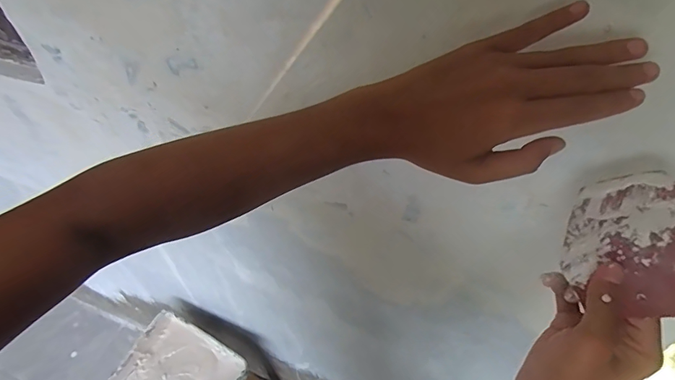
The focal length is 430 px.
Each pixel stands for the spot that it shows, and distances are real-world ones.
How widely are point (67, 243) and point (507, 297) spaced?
1.589 feet

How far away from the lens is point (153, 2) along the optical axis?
429 millimetres

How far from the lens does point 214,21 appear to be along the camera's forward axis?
16.48 inches

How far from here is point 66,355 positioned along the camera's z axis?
1.454 meters

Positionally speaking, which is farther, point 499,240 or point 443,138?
point 499,240

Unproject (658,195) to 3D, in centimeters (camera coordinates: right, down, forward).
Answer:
(22.9, 0.4, 31.3)

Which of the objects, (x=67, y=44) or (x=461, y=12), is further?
(x=67, y=44)

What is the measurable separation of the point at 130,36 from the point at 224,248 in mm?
400

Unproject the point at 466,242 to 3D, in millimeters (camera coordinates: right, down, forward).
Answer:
(152, 62, 512)

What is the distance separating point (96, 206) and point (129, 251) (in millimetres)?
46

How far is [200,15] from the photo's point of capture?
0.418 m

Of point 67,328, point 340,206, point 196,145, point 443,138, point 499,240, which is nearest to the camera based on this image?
point 443,138

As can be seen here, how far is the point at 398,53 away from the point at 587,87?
0.521 ft

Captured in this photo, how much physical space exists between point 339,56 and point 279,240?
1.160ft

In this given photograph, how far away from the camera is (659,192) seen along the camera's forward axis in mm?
312

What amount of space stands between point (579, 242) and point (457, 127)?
0.151 m

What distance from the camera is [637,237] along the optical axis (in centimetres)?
31.4

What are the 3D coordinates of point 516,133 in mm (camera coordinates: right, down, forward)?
(111, -35, 270)

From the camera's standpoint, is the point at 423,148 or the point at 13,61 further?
the point at 13,61

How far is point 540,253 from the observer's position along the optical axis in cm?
46.9

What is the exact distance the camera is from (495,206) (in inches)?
18.08

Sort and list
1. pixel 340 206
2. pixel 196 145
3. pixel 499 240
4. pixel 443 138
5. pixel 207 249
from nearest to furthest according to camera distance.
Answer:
pixel 443 138 → pixel 196 145 → pixel 499 240 → pixel 340 206 → pixel 207 249

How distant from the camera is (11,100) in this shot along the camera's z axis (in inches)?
26.54
